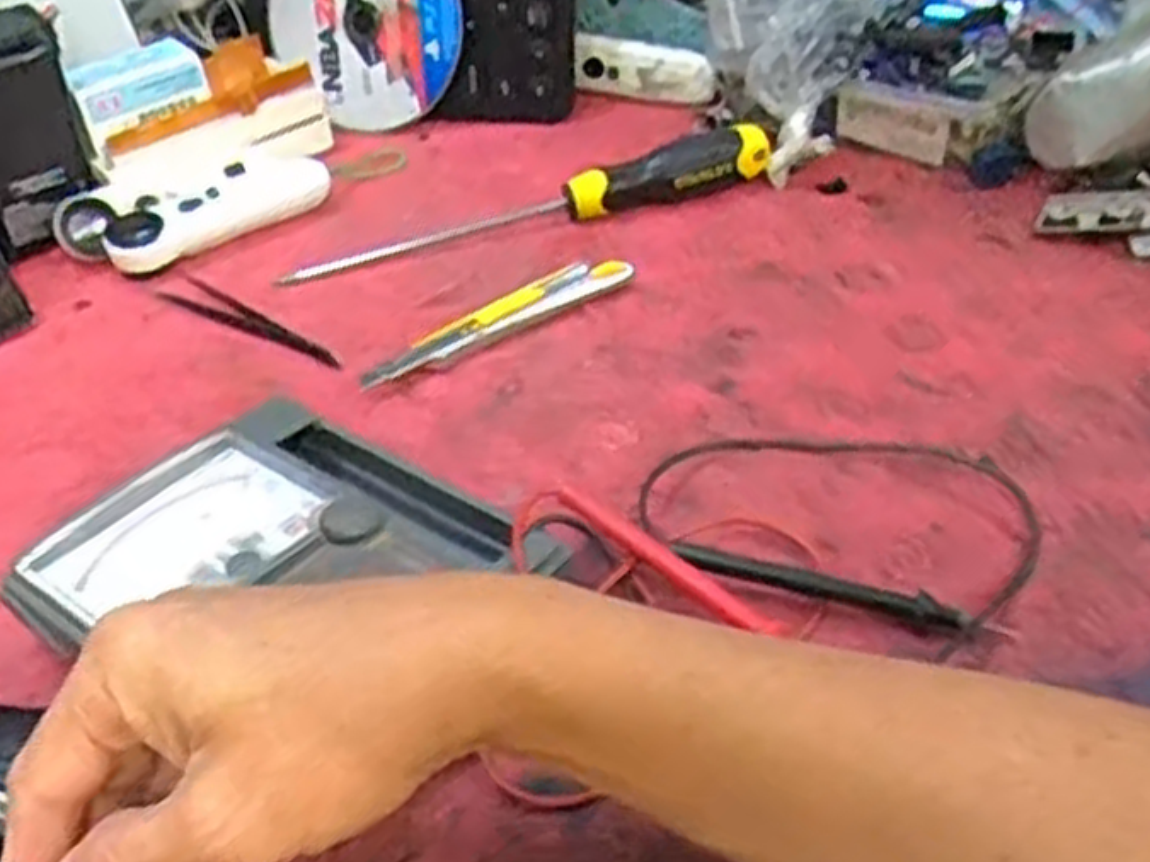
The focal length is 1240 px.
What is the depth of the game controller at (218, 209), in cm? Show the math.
Opposite edges: (103, 253), (325, 166)
Physical size across the line of sight ≈ 12.1 cm
Size in the image = √((325 − 103)² + (253 − 166)²) = 238 px
Depth = focal length × physical size ÷ size in the image = 1240 × 12.1 ÷ 238 = 63.0 cm
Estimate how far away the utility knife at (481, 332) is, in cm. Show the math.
Opposite edges: (360, 382), (631, 263)
Physical size across the line of sight ≈ 13.1 cm
Size in the image = √((631 − 360)² + (382 − 263)²) = 296 px
Depth = focal length × physical size ÷ size in the image = 1240 × 13.1 ÷ 296 = 54.9 cm
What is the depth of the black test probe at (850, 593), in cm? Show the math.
Opposite edges: (673, 546), (981, 629)
Physical size across the line of sight ≈ 10.6 cm
Size in the image = √((981 − 673)² + (629 − 546)²) = 319 px
Depth = focal length × physical size ÷ size in the image = 1240 × 10.6 ÷ 319 = 41.2 cm
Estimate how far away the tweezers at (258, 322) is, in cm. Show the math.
Opposite edges: (164, 289), (338, 371)
Physical size across the line of sight ≈ 8.9 cm
Size in the image = √((338 − 164)² + (371 − 289)²) = 192 px
Depth = focal length × physical size ÷ size in the image = 1240 × 8.9 ÷ 192 = 57.5 cm
